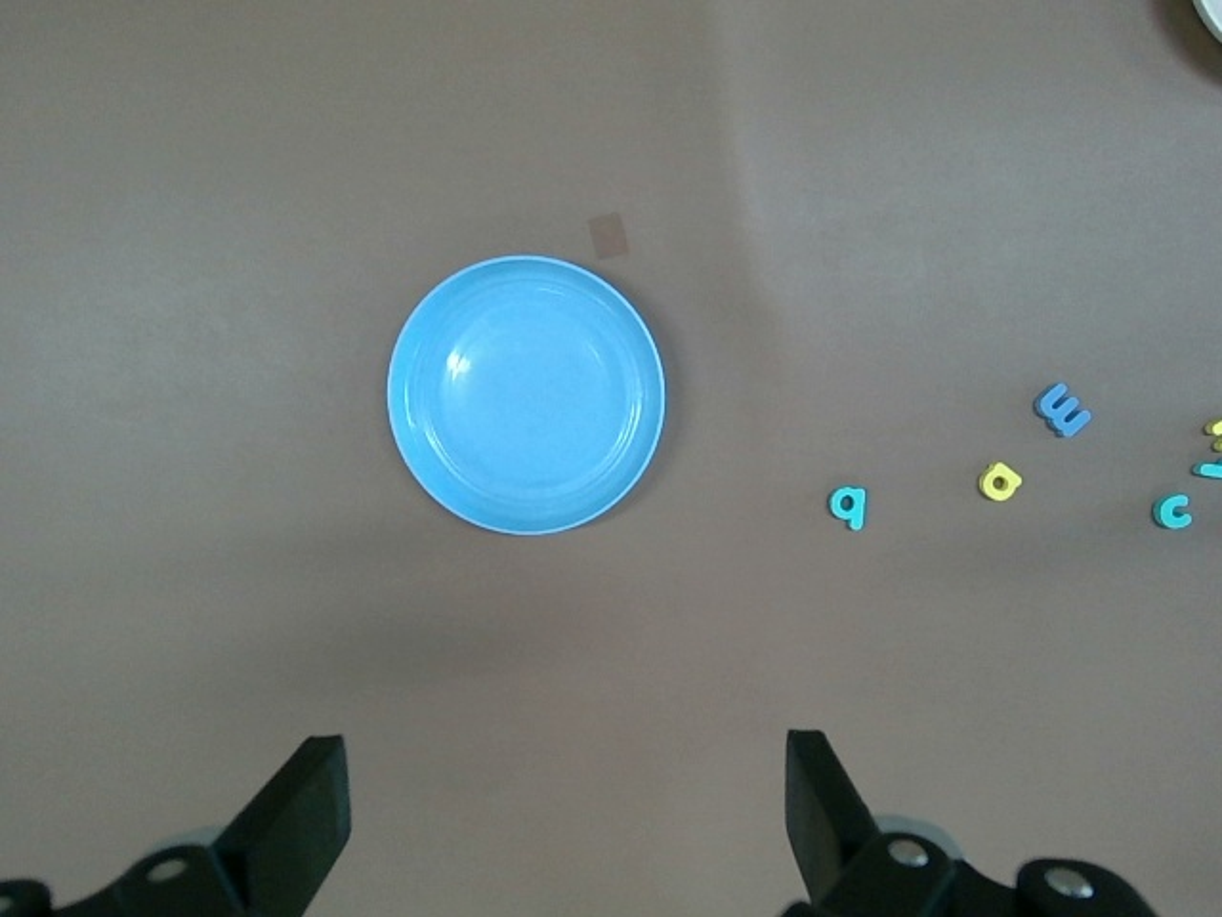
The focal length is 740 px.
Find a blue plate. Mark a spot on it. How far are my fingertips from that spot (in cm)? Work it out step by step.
Where the fingertips would meet: pixel (570, 746), depth ≈ 16.4 cm
Blue plate: pixel (527, 394), depth ≈ 54.4 cm
Forward = object depth - fingertip depth = 54.4 - 16.4 = 38.0 cm
Right of the fingertips ≈ -5.5 cm
Down from the fingertips ≈ -11.5 cm
Straight-line distance = √(forward² + right² + down²) = √(38.0² + (-5.5)² + (-11.5)²) = 40.1 cm
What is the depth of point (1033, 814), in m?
0.582
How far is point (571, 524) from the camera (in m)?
0.539
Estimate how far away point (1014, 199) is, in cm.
51.9
